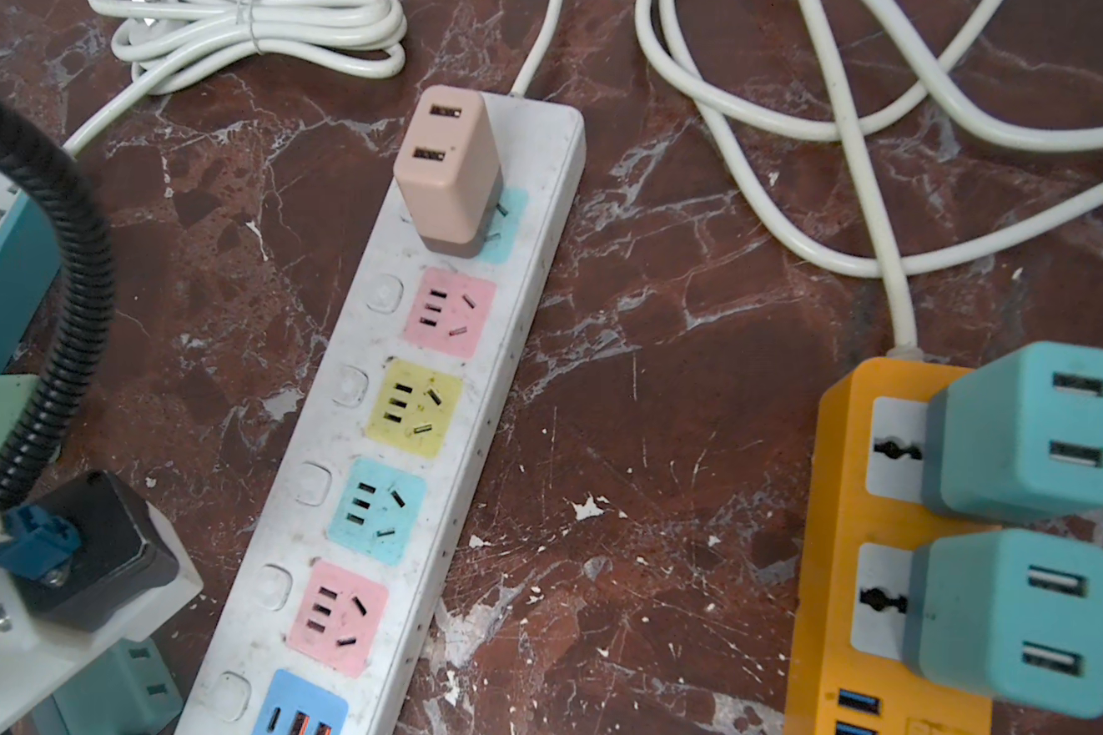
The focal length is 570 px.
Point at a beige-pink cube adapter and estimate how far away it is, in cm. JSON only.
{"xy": [446, 171], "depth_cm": 20.4}
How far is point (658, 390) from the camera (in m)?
0.249
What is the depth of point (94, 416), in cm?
30.4
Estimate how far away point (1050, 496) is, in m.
0.148
